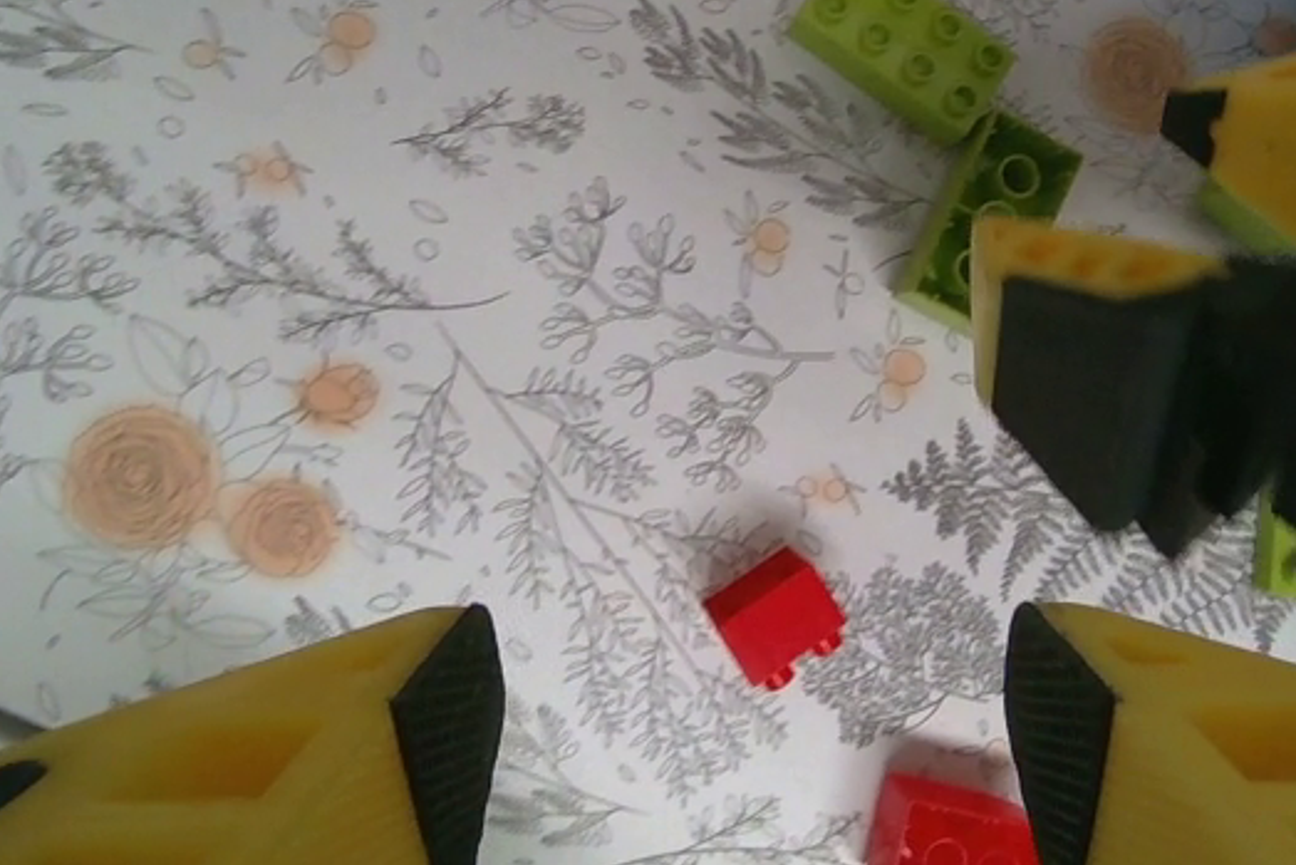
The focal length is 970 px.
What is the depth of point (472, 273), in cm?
28.4
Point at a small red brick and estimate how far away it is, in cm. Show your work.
Position in the image: (771, 613)
Endpoints: (732, 651), (827, 583)
Span in pixels = sqrt((827 - 732)^2 + (651 - 583)^2) = 117 px
Physical span ≈ 3.1 cm
Distance = focal length * physical span / span in pixels = 970 * 3.1 / 117 = 25.7 cm
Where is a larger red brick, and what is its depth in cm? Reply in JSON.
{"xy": [950, 841], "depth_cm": 26.7}
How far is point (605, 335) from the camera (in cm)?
28.8
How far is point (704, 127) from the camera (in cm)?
30.0
